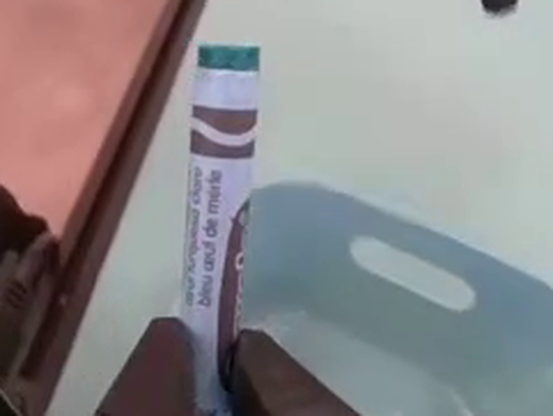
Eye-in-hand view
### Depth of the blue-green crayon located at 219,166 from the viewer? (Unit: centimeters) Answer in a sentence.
Judging by eye, the blue-green crayon located at 219,166 is 9.5 cm from the camera.

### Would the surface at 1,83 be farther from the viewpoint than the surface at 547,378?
yes

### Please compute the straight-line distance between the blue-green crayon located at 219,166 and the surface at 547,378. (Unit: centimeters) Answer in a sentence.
In the real scene, the blue-green crayon located at 219,166 and the surface at 547,378 are separated by 14.1 cm, point to point.

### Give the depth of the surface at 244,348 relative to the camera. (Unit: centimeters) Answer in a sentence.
The camera is separated from the surface at 244,348 by 9.6 cm.

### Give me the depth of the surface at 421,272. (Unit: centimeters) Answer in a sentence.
From the lens, the surface at 421,272 is about 21.3 cm away.

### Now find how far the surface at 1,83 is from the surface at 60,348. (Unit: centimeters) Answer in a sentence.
The actual distance between the surface at 60,348 and the surface at 1,83 is close to 105.7 cm.

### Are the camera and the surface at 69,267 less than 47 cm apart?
yes

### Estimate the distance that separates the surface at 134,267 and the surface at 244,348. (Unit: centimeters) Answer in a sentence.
The distance separating the surface at 134,267 and the surface at 244,348 is roughly 15.8 cm.

